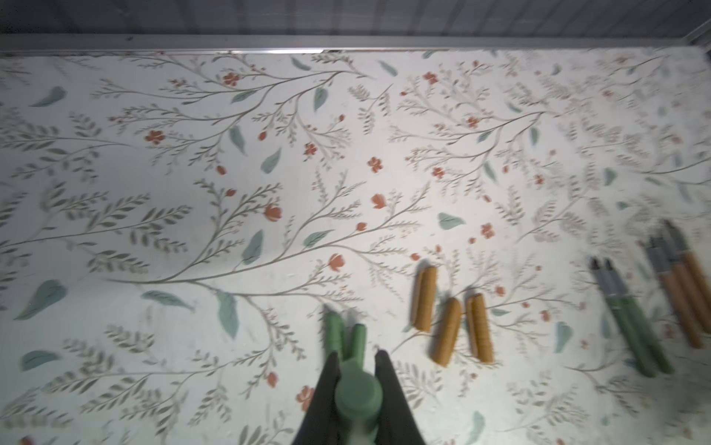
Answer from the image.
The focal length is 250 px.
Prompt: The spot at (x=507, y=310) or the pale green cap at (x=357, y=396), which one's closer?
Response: The pale green cap at (x=357, y=396)

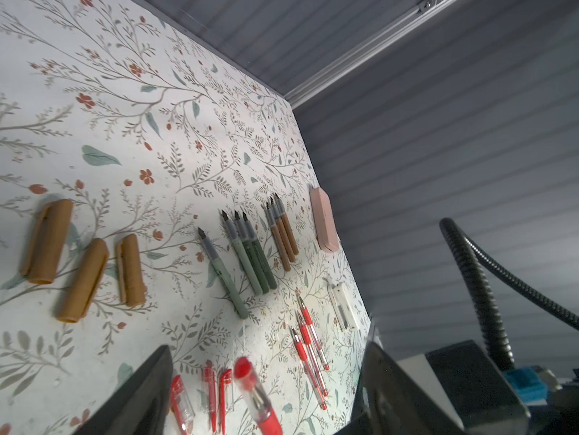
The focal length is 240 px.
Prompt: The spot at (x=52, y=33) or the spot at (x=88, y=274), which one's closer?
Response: The spot at (x=88, y=274)

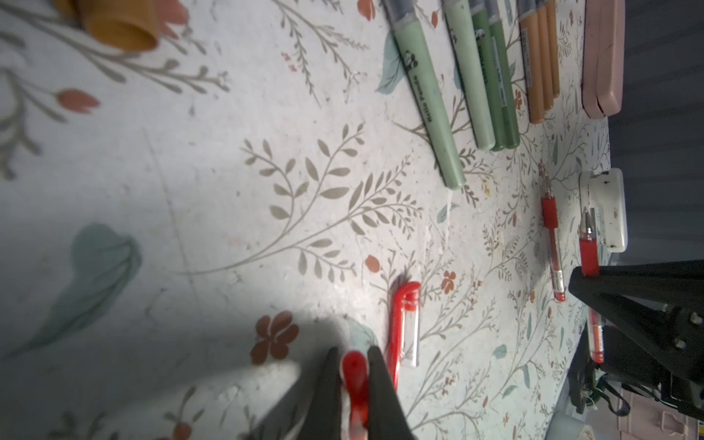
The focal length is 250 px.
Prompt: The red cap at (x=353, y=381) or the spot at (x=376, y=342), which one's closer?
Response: The red cap at (x=353, y=381)

